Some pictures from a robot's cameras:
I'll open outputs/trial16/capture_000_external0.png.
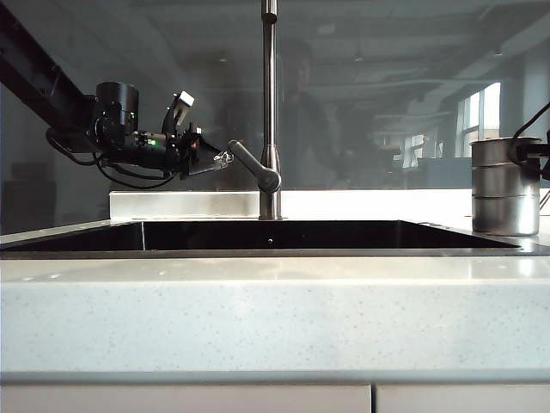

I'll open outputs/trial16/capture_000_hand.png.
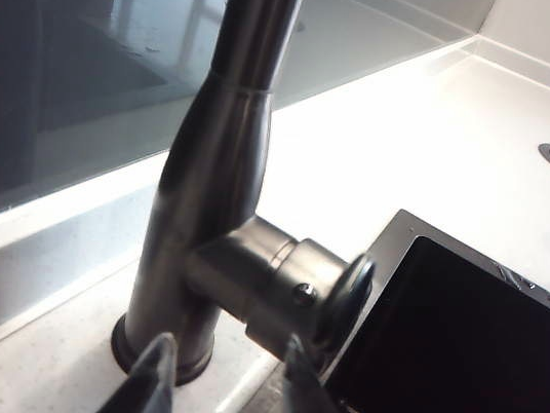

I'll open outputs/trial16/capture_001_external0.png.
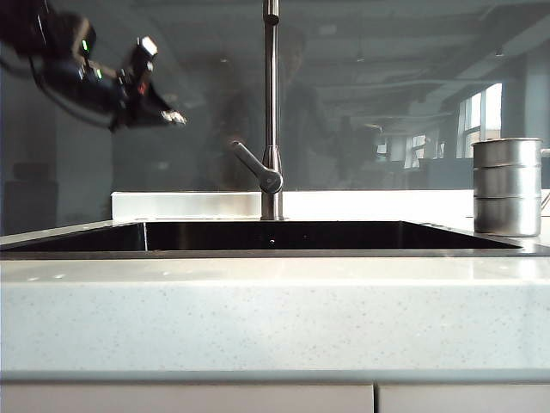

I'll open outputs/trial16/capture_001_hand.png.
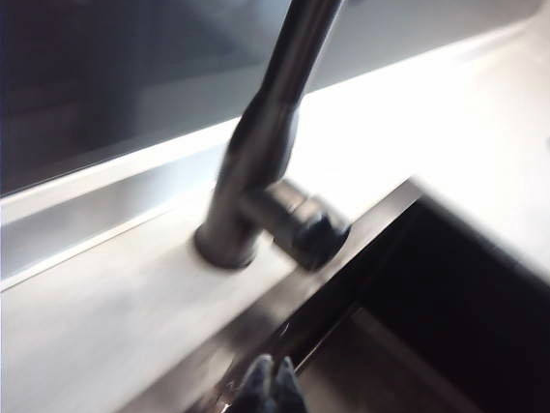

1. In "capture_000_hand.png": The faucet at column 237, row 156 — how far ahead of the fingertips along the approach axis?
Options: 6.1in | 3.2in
3.2in
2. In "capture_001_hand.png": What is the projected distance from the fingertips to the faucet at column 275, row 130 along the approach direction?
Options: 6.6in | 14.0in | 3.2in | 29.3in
6.6in
